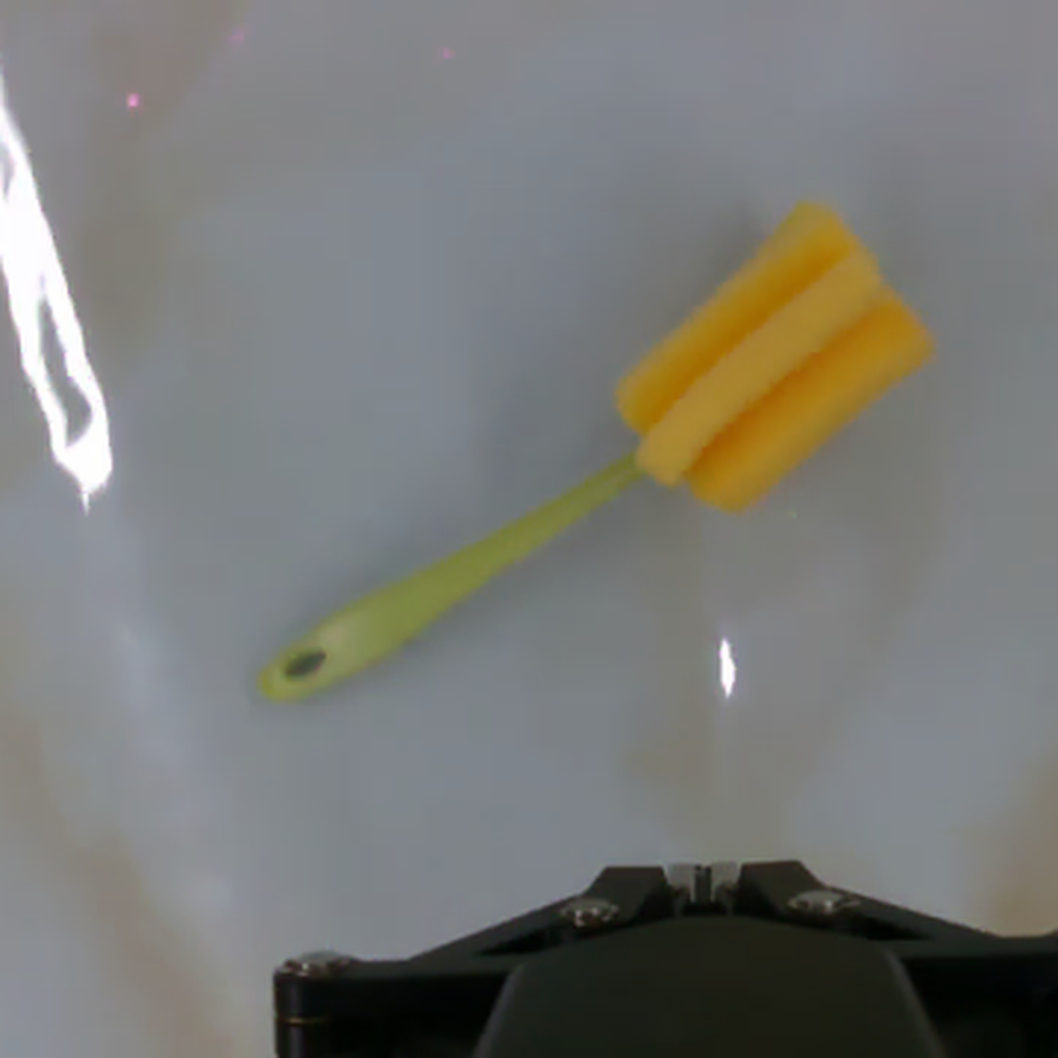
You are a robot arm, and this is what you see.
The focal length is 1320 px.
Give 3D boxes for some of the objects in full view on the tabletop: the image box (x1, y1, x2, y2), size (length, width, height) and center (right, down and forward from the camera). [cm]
yellow sponge brush: [259, 203, 932, 699], [19.4, 4.5, 5.4], [1.0, -0.3, 34.0] cm

